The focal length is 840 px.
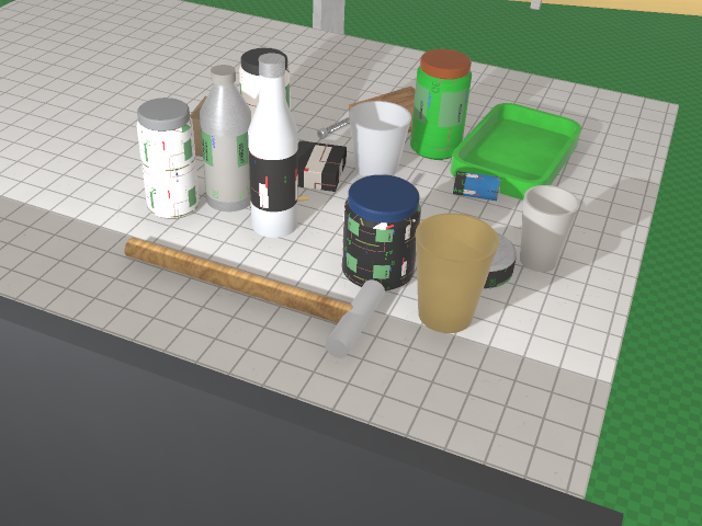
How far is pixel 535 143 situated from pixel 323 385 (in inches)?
23.89

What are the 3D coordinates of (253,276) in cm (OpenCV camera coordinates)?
(-11.2, 1.6, 96.8)

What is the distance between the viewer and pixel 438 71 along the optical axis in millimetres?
1154

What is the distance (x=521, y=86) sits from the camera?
1.449 metres

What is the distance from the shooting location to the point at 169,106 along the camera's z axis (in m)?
1.032

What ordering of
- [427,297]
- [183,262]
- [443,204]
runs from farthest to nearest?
[443,204] → [183,262] → [427,297]

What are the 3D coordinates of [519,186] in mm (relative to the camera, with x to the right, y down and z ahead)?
(232, -105, 1156)

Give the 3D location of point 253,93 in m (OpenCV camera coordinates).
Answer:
(-0.140, -0.245, 1.209)

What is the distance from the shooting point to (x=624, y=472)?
166.7 centimetres

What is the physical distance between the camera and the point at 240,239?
106.6 centimetres

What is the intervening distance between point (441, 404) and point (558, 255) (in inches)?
11.18

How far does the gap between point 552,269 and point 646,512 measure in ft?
2.588

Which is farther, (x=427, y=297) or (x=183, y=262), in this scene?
(x=183, y=262)

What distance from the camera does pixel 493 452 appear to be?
81.2 cm

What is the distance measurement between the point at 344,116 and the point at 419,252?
19.79 inches

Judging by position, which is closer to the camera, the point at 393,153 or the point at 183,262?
the point at 183,262

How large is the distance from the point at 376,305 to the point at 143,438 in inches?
15.26

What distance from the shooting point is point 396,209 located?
0.930 metres

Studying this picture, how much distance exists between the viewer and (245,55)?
1212 millimetres

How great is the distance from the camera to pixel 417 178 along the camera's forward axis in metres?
1.188

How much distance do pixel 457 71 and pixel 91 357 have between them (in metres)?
0.733

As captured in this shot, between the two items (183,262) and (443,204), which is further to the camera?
(443,204)

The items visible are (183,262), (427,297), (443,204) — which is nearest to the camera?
(427,297)
